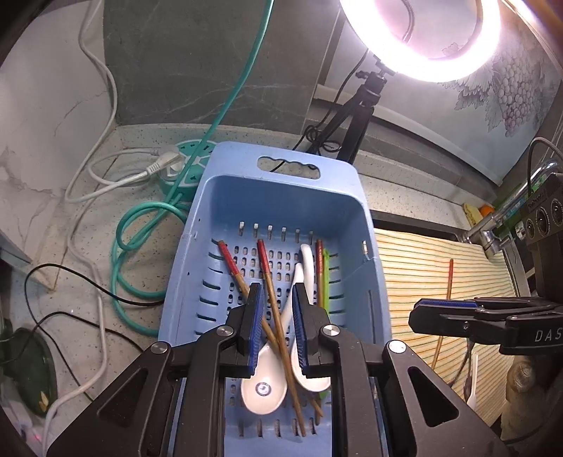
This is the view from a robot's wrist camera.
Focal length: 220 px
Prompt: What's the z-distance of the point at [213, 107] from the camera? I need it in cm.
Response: Approx. 30.0 centimetres.

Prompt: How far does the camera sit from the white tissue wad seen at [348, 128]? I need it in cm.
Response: This image doesn't seem to have a white tissue wad in it.

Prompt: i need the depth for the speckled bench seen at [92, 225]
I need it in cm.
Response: Approx. 23.0 centimetres.

